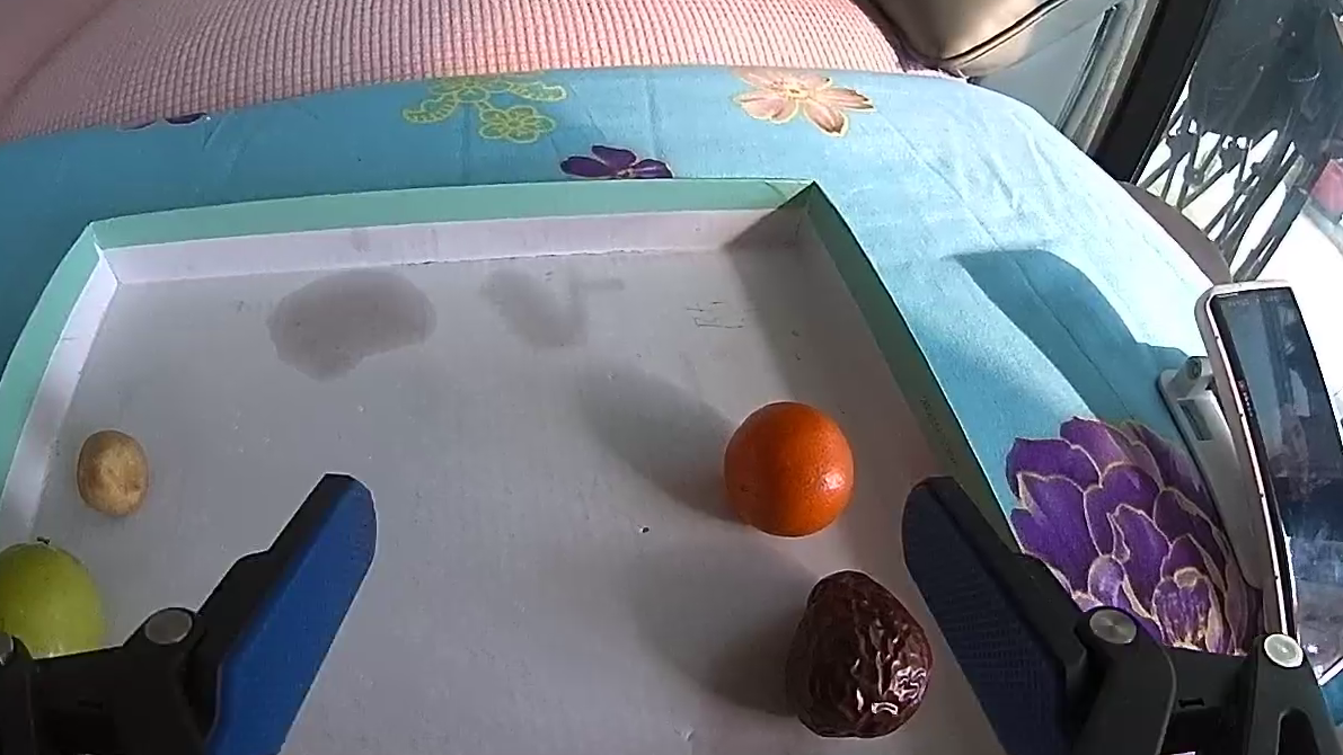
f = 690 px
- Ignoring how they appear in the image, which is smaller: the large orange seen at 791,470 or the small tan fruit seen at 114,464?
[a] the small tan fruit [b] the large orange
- a
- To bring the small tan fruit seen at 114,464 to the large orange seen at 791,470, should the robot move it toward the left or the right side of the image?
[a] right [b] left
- a
